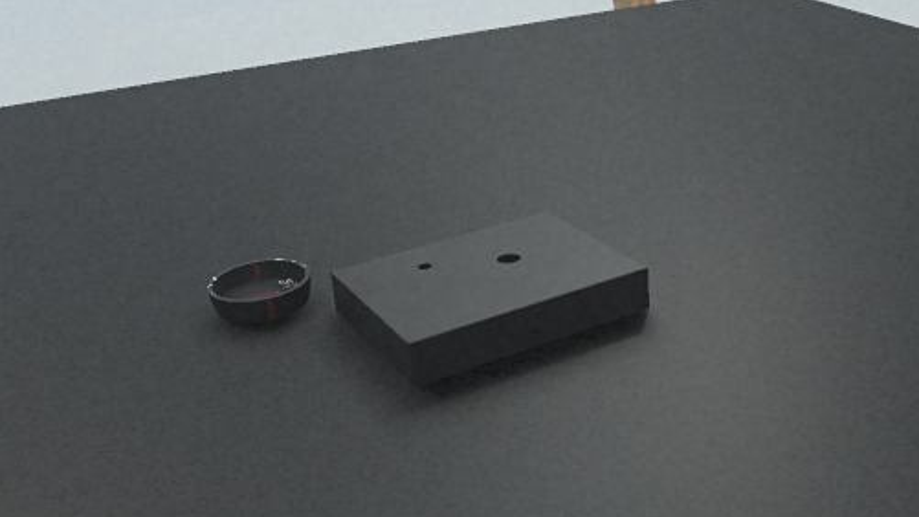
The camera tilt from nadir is 67°.
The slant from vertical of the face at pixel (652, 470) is 90°.
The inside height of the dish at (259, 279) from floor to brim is 0.010 meters.
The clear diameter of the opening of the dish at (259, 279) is 0.049 meters.
